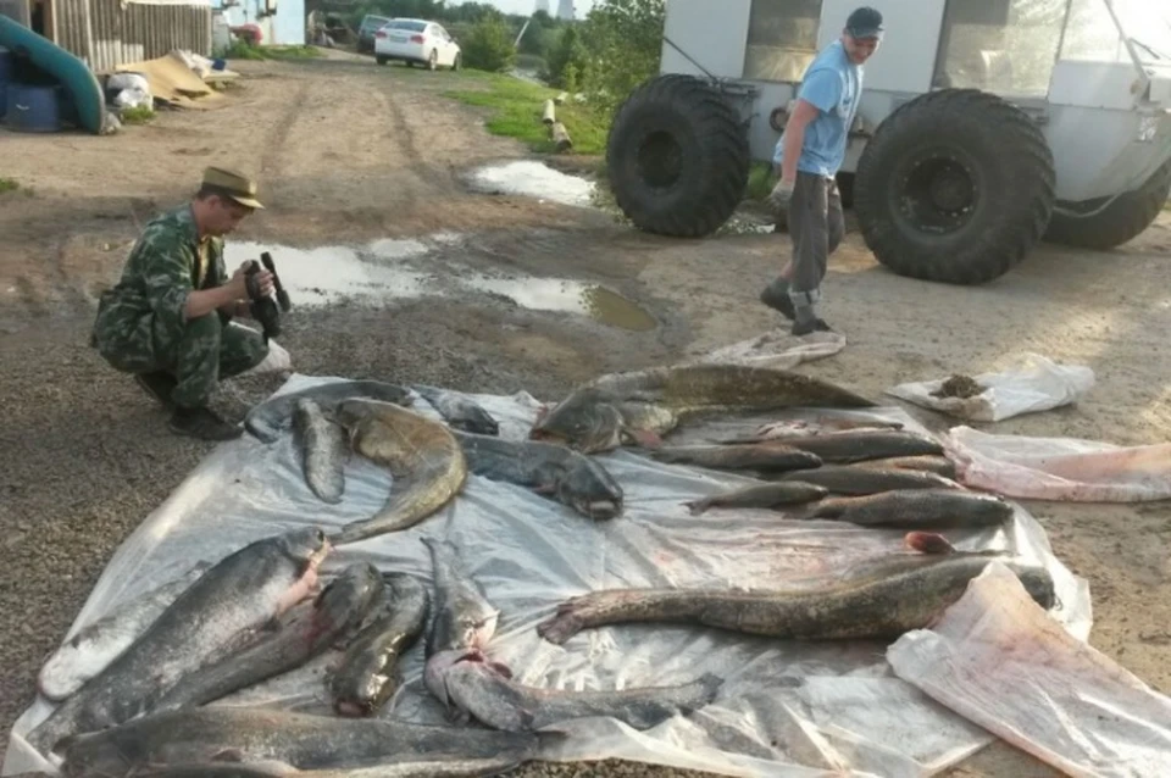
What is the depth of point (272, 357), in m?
6.61
